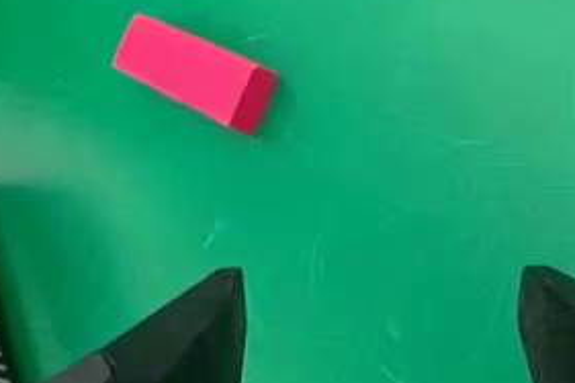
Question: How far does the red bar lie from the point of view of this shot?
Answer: 0.239 m

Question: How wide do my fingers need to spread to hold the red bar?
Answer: 0.025 m

